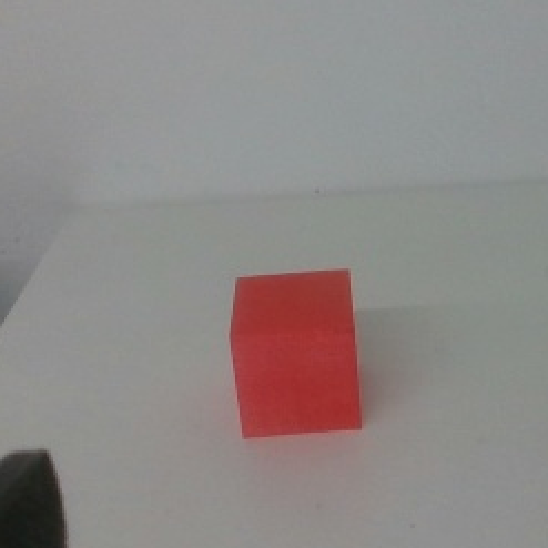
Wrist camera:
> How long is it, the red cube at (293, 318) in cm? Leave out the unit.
6.7
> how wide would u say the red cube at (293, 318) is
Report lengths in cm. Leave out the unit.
4.7
